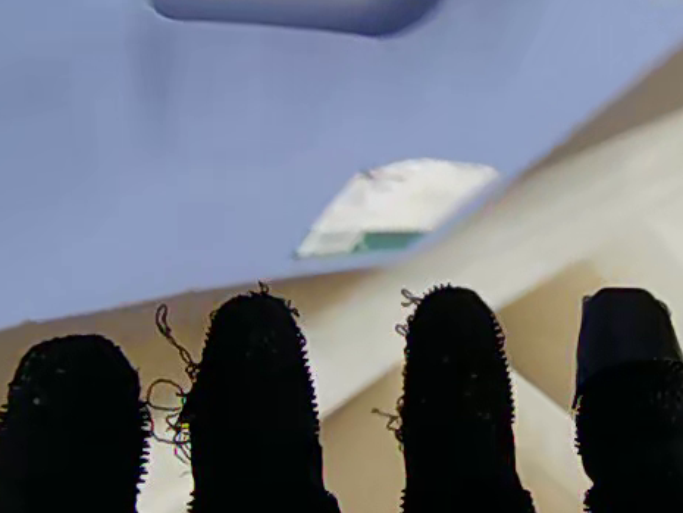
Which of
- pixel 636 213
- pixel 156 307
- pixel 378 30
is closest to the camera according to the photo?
pixel 378 30

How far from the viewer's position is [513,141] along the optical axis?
1.129ft

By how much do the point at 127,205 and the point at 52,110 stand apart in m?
0.061

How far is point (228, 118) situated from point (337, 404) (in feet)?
0.808

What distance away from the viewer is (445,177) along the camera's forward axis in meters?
0.353

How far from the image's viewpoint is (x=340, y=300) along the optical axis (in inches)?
18.60

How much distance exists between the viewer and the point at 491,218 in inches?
19.55

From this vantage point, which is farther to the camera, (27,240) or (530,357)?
(530,357)

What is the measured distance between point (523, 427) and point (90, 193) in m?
0.285

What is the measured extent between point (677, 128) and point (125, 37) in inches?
17.15

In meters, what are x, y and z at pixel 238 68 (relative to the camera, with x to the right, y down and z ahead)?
(-0.028, -0.054, 0.237)

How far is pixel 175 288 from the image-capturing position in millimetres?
346

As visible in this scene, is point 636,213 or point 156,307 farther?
point 636,213

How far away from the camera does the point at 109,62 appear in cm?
20.9

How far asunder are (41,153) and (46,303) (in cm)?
9.2

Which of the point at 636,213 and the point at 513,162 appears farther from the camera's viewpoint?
the point at 636,213

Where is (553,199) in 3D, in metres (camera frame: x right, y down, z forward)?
(0.137, -0.037, 0.504)

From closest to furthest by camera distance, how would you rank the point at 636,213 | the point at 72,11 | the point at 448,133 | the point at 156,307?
the point at 72,11, the point at 448,133, the point at 156,307, the point at 636,213

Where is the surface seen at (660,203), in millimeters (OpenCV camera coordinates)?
(212, -35, 507)

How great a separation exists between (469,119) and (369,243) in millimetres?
93

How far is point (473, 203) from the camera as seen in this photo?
0.389 meters

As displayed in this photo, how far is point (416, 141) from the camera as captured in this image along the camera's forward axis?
31.9cm

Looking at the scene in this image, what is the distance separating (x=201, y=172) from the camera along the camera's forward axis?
0.905ft
